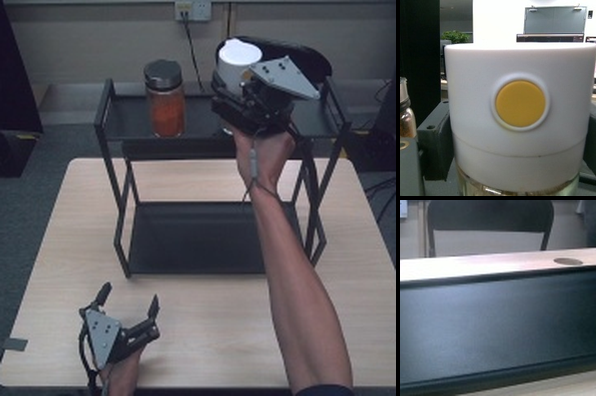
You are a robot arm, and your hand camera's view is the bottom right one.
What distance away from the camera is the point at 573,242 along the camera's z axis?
199.5 cm

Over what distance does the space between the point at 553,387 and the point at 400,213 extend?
1431mm

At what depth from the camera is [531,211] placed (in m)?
1.15

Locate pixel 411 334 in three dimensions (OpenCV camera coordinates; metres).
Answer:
(-0.083, 0.035, 0.293)

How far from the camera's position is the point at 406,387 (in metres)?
0.21

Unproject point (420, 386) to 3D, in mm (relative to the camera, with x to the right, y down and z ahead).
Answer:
(-54, 62, 219)

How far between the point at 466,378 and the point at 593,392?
9.6cm

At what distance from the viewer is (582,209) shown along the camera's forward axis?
1.89m

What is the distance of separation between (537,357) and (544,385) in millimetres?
26

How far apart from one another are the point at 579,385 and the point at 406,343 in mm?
148

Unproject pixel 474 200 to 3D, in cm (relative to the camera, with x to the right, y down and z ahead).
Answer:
(-8.3, -34.4, 110.1)

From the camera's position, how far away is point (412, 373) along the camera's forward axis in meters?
0.24

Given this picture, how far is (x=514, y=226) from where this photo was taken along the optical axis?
1179 millimetres

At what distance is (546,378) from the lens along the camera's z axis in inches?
10.32

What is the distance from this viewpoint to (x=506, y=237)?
174.8 cm

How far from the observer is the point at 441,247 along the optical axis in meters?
1.60
